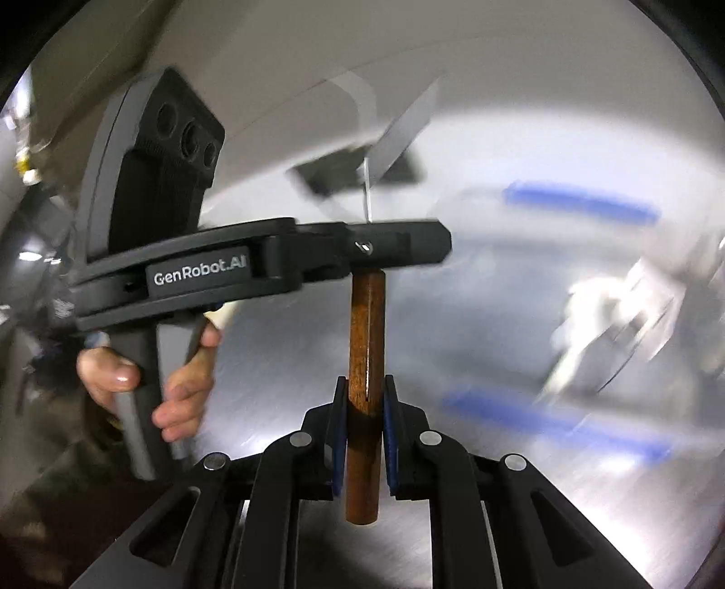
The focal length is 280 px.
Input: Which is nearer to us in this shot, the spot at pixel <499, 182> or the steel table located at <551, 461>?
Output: steel table located at <551, 461>
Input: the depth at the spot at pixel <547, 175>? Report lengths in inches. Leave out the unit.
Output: 12.0
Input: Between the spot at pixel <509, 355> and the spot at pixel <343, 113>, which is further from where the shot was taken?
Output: spot at pixel <343, 113>
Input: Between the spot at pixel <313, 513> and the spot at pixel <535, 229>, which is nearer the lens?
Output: spot at pixel <313, 513>
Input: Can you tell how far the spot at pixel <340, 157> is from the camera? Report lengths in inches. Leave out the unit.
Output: 18.2
